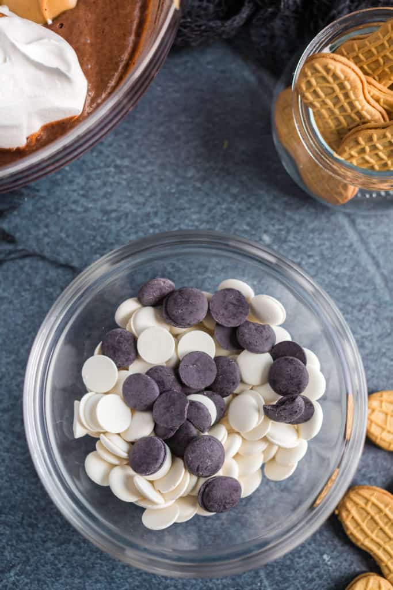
Please tell me the depth of the point at 22,264 as seen from the camera. Use cm. Leave out the unit. 55.8
Work out how far the glass bowl rim at 58,480 is from the camera's viewpoint. Use cm. Leave out the unit. 52.4
The glass bowl at 254,512 is how far from the camera in cm? Leave out the unit. 52.9
the depth at the point at 203,271 in cm? Leave out the unit. 54.7
